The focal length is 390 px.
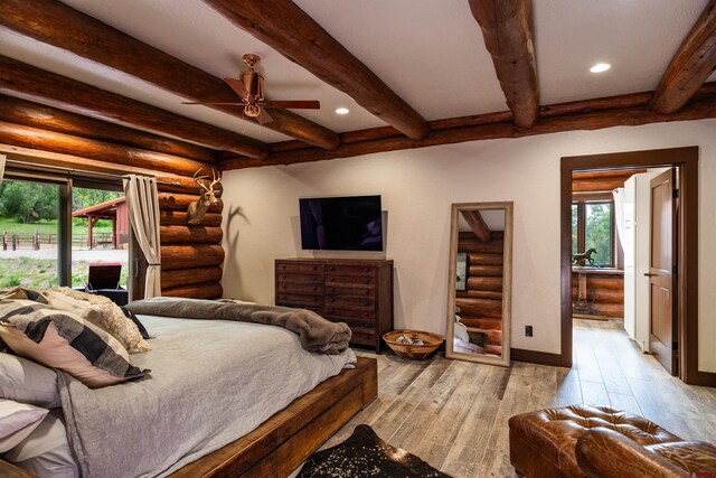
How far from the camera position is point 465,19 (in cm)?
239

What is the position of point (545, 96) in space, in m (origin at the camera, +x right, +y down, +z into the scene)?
(1.75, -1.33, 3.67)

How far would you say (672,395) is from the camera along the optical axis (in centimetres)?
321

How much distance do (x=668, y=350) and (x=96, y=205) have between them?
6228mm

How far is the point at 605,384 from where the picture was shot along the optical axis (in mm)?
3475

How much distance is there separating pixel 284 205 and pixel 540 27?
154 inches

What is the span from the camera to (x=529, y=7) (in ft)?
7.16

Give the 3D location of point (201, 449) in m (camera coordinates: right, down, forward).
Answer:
(-0.69, 0.93, 1.74)

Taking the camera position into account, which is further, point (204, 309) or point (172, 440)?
point (204, 309)

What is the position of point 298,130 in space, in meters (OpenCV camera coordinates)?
(-0.66, -1.20, 4.35)

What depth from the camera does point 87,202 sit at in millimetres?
4465

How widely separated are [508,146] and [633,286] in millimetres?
2474

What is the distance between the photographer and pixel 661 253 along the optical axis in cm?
397

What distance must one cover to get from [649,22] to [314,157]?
3779mm

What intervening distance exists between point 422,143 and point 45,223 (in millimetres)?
4156

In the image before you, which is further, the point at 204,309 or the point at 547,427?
the point at 204,309

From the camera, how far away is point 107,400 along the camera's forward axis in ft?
4.95

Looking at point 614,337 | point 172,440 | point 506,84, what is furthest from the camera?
point 614,337

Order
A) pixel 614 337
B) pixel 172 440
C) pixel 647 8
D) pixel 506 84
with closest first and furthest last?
1. pixel 172 440
2. pixel 647 8
3. pixel 506 84
4. pixel 614 337

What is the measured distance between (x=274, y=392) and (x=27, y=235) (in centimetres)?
348

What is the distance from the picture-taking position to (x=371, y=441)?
8.05 feet

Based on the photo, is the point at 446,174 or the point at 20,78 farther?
the point at 446,174

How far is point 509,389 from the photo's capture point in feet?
11.1
